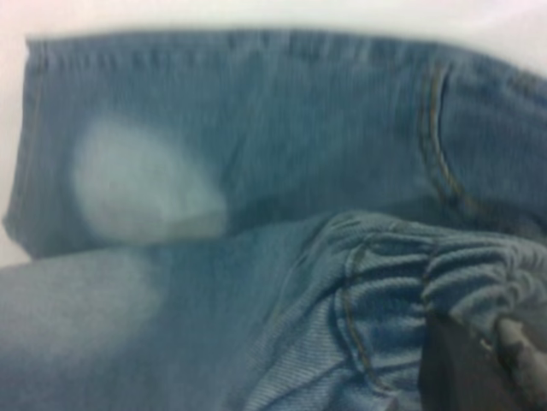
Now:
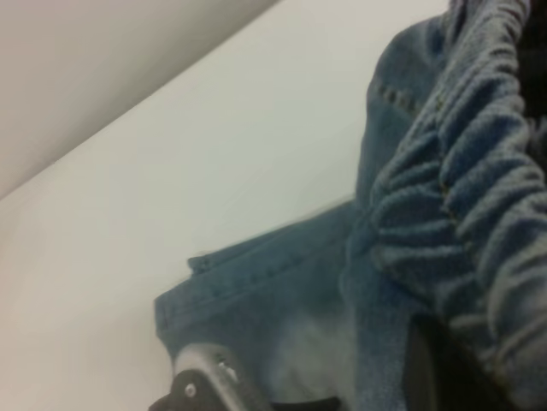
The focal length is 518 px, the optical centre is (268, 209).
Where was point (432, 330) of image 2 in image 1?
on the gripper
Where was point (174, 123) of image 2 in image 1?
out of view
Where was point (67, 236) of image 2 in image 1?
out of view
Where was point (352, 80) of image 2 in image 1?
out of view
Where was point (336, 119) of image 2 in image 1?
out of view
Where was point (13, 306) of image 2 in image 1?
out of view
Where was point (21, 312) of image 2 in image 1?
out of view
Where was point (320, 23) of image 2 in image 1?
out of view
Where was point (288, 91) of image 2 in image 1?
out of view
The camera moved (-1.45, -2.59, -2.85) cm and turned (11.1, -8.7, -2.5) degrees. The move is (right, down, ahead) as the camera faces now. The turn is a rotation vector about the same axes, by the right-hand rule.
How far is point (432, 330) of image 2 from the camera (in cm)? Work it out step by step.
Same point in image 1: it moves with the camera, so can't triangulate
Depth by eye: about 11.4 cm
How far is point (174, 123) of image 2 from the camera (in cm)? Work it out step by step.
Same point in image 1: out of view, so can't triangulate
Depth by eye: about 54.3 cm
